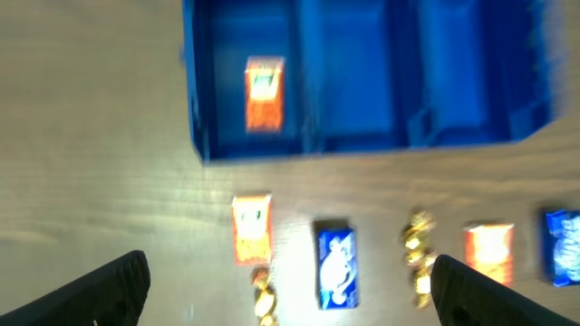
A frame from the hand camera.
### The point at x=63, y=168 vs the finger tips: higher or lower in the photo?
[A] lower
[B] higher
B

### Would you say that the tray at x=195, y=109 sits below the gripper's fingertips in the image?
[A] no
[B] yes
A

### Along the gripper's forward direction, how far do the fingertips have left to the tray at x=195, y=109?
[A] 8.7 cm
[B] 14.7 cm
B

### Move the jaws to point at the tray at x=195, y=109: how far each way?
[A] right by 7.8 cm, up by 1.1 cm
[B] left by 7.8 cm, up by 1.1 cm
B

